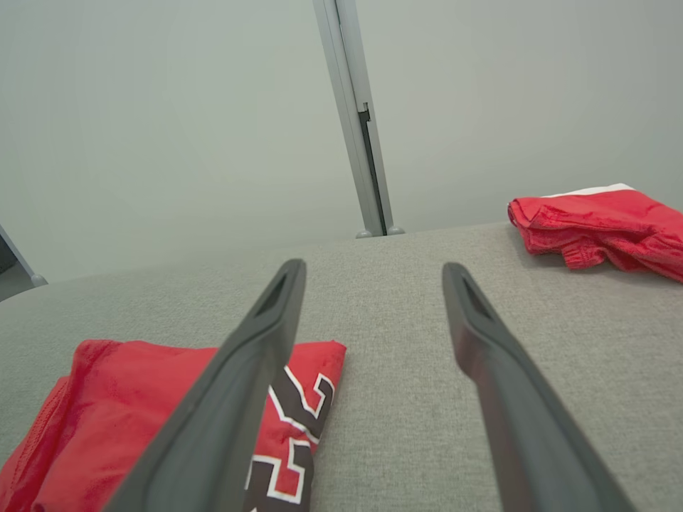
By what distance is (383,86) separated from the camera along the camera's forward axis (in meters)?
0.631

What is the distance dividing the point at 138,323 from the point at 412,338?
0.982ft

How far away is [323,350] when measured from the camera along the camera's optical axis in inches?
9.61

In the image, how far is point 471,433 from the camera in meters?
0.193

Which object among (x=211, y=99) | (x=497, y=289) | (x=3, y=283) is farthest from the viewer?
(x=3, y=283)

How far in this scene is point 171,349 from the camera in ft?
1.030

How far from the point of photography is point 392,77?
24.43 inches

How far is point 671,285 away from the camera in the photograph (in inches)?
9.86

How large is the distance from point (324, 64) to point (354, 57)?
0.058m

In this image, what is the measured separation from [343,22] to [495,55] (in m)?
0.269

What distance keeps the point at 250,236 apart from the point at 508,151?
1.947 ft

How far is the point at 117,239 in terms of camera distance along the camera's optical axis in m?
0.941

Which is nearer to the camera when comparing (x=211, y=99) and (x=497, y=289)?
(x=497, y=289)

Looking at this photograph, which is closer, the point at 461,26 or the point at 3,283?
the point at 461,26

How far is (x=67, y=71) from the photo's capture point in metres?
0.747

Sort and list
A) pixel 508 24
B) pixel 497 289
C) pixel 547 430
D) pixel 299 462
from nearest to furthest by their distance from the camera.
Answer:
pixel 547 430 < pixel 299 462 < pixel 497 289 < pixel 508 24

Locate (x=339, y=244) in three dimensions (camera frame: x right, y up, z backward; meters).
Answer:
(-0.002, 0.016, -0.475)

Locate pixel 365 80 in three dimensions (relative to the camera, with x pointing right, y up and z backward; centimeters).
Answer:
(4.4, 32.5, -63.5)

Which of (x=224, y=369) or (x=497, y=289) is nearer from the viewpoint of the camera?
(x=224, y=369)

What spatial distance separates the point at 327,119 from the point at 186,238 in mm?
466

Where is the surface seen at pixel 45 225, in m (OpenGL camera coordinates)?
(-0.783, 0.081, -0.979)

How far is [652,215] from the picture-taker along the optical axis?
311mm

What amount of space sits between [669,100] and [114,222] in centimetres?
121.2
